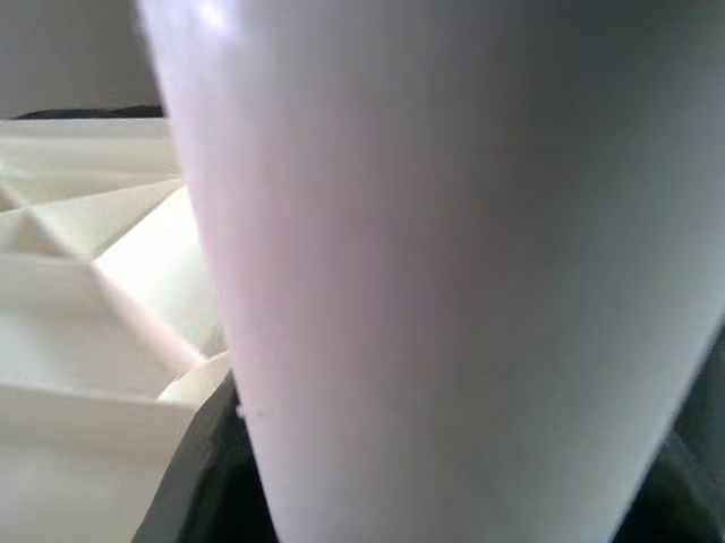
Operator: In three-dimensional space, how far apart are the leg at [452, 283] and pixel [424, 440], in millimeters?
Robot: 24 mm
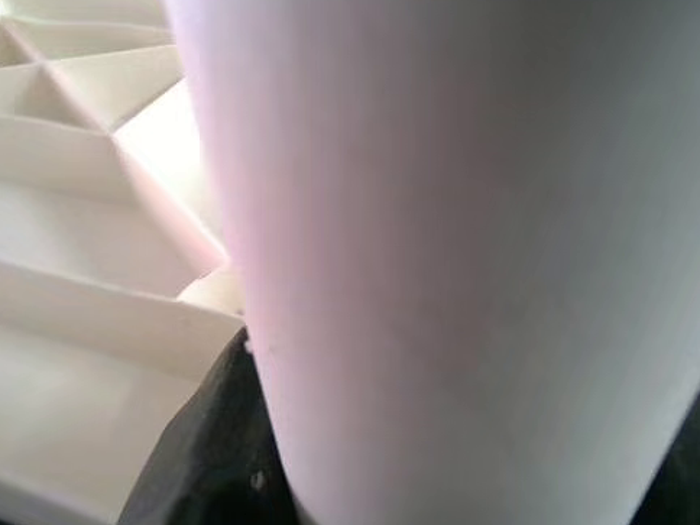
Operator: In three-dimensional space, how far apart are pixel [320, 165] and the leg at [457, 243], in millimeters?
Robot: 13 mm
